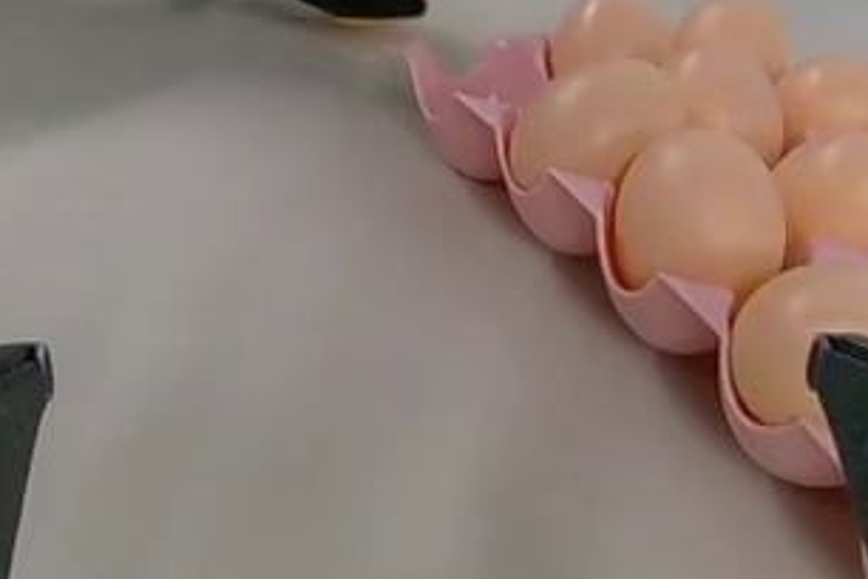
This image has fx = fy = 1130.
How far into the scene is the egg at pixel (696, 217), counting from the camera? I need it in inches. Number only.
10.1

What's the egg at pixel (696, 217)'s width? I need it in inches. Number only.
1.5

